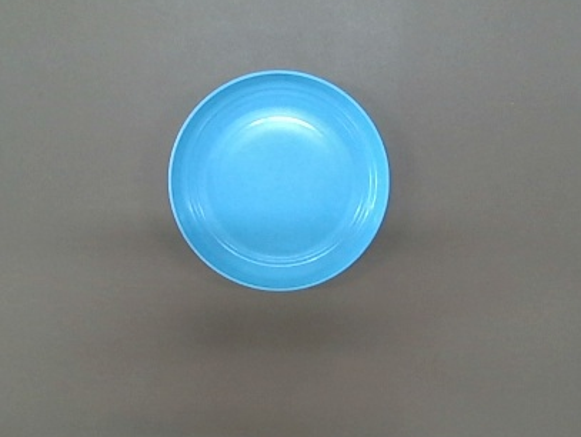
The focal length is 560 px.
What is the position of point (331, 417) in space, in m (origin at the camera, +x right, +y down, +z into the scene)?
(0.043, 0.208, 0.566)

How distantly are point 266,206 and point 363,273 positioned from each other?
115 millimetres

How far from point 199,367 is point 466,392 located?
0.902 feet

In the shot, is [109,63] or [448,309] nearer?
[109,63]

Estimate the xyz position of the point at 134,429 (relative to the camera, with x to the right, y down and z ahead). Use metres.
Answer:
(-0.165, 0.223, 0.568)

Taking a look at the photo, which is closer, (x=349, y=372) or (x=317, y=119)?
(x=317, y=119)

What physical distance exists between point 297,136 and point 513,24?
21.2 centimetres

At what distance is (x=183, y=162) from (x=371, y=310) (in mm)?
231

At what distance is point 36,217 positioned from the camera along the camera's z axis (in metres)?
0.528

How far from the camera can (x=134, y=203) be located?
1.725ft

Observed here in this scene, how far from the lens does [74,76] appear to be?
1.656 feet

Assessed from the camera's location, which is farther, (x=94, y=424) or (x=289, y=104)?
(x=94, y=424)

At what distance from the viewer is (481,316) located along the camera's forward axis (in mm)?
546

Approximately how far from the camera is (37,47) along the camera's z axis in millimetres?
500

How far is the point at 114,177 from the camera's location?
0.522 metres

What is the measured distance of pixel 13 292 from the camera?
54.2cm

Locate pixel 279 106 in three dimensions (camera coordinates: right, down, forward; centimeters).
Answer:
(-1.1, -10.0, 50.4)

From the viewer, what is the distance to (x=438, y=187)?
0.524 m

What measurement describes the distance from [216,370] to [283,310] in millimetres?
95

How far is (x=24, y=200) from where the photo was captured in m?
0.525

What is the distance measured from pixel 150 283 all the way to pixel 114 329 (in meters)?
0.062
